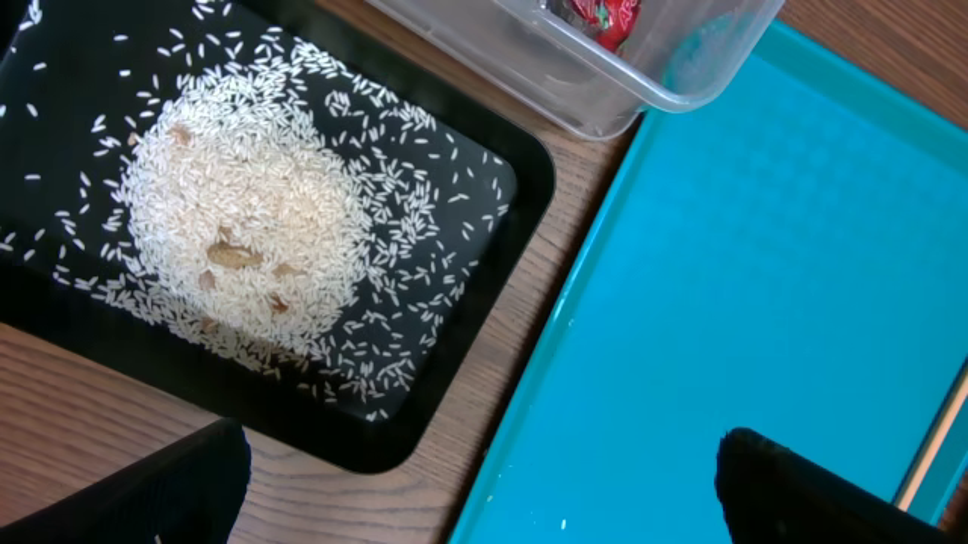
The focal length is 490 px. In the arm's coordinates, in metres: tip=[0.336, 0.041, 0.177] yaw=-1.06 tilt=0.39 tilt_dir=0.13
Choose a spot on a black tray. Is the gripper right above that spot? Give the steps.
Black tray: pixel (46, 309)
Where the gripper would land: (434, 302)
Offset right in the picture ~ -0.189 m
Offset up in the picture ~ 0.000 m
Picture right, in the arm's axes = (cos(yaw), sin(yaw)) = (cos(-1.06), sin(-1.06)) = (0.489, -0.872)
Picture up, in the arm's axes = (-sin(yaw), cos(yaw)) = (0.872, 0.489)
Move = offset right * picture right + offset up * picture up = -0.189 * (0.489, -0.872) + 0.000 * (0.872, 0.489) = (-0.092, 0.165) m
New position = tip + move = (0.336, 0.041) + (-0.092, 0.165) = (0.244, 0.206) m
Distance to move = sqrt((-0.092)**2 + 0.165**2) = 0.189 m
Lined up (within 0.02 m)? 0.189 >= 0.02, so no
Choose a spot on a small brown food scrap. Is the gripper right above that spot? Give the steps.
Small brown food scrap: pixel (230, 256)
Where the gripper would land: (434, 302)
Offset right in the picture ~ -0.105 m
Offset up in the picture ~ 0.026 m
Picture right, in the arm's axes = (cos(yaw), sin(yaw)) = (cos(-1.06), sin(-1.06)) = (0.489, -0.872)
Picture up, in the arm's axes = (-sin(yaw), cos(yaw)) = (0.872, 0.489)
Move = offset right * picture right + offset up * picture up = -0.105 * (0.489, -0.872) + 0.026 * (0.872, 0.489) = (-0.029, 0.104) m
New position = tip + move = (0.336, 0.041) + (-0.029, 0.104) = (0.307, 0.145) m
Distance to move = sqrt((-0.029)**2 + 0.104**2) = 0.108 m
Lined up (within 0.02 m)? 0.108 >= 0.02, so no
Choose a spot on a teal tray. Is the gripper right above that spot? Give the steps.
Teal tray: pixel (761, 312)
Where the gripper would land: (434, 302)
Offset right in the picture ~ 0.200 m
Offset up in the picture ~ -0.008 m
Picture right, in the arm's axes = (cos(yaw), sin(yaw)) = (cos(-1.06), sin(-1.06)) = (0.489, -0.872)
Picture up, in the arm's axes = (-sin(yaw), cos(yaw)) = (0.872, 0.489)
Move = offset right * picture right + offset up * picture up = 0.200 * (0.489, -0.872) + (-0.008) * (0.872, 0.489) = (0.091, -0.178) m
New position = tip + move = (0.336, 0.041) + (0.091, -0.178) = (0.427, -0.137) m
Distance to move = sqrt(0.091**2 + (-0.178)**2) = 0.200 m
Lined up (within 0.02 m)? 0.200 >= 0.02, so no
